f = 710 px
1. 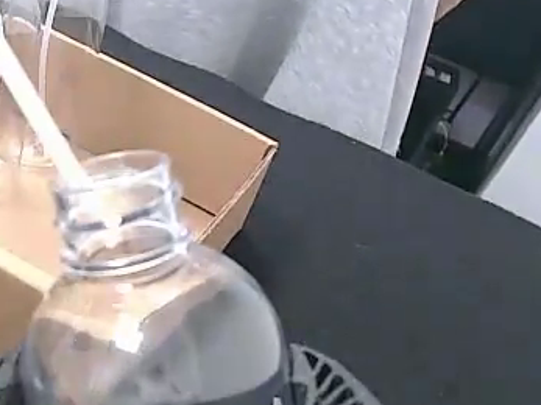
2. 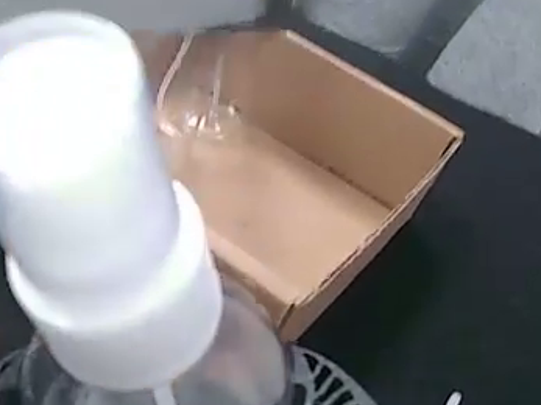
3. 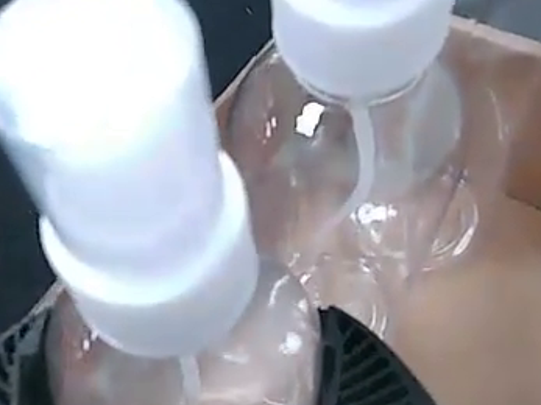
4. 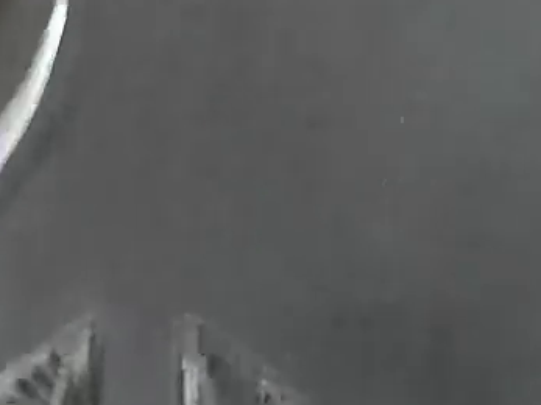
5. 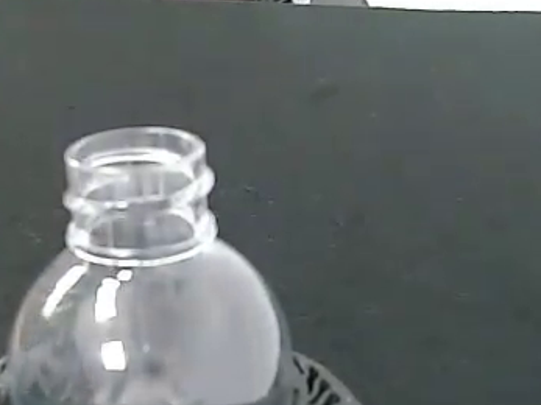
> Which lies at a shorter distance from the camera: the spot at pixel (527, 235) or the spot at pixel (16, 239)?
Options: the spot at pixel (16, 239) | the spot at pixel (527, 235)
the spot at pixel (16, 239)
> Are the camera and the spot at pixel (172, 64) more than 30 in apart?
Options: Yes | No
No
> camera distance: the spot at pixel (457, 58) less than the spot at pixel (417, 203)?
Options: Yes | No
No
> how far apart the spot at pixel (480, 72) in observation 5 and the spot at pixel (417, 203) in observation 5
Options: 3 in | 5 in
5 in
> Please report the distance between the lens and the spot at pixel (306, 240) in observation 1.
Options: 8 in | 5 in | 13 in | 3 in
13 in
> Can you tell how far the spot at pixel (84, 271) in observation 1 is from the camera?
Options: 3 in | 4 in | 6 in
4 in
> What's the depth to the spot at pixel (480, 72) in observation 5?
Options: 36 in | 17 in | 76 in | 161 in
17 in
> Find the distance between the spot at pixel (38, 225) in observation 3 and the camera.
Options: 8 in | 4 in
8 in
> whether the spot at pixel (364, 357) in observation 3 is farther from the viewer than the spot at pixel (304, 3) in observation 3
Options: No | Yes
Yes
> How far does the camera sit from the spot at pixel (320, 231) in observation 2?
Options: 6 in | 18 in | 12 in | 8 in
12 in
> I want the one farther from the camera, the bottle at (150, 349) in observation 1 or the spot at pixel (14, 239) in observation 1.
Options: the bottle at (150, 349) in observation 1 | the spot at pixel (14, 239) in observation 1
the spot at pixel (14, 239) in observation 1
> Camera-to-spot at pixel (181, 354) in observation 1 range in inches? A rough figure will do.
4 in
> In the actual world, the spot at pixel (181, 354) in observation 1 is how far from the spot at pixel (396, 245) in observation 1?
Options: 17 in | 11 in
11 in
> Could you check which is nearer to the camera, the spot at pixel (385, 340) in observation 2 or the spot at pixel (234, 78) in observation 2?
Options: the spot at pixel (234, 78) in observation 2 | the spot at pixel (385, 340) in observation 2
the spot at pixel (385, 340) in observation 2
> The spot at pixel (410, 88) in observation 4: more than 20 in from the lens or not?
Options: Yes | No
No
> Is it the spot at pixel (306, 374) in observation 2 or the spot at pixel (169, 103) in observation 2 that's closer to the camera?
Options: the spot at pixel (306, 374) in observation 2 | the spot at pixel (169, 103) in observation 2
the spot at pixel (306, 374) in observation 2
